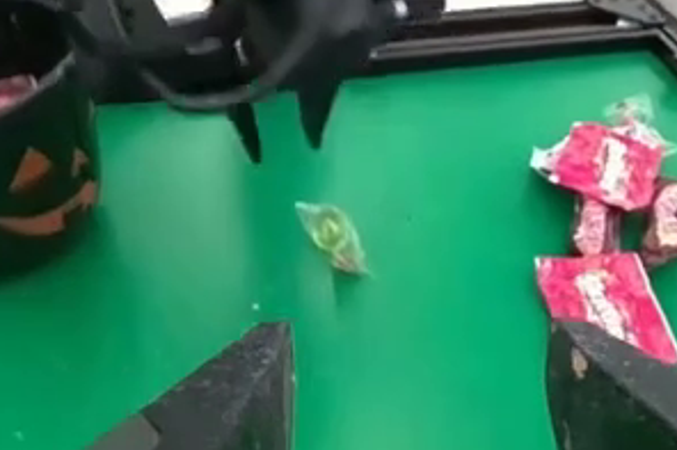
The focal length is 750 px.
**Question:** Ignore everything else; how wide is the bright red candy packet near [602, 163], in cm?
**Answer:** Approx. 7.4 centimetres

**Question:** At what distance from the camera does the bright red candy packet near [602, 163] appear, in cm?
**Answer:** Approx. 52.9 centimetres

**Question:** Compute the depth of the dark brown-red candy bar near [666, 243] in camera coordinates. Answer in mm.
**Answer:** Approx. 491 millimetres

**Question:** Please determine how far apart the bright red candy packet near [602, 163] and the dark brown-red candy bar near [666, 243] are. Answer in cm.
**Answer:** Approx. 7.4 centimetres

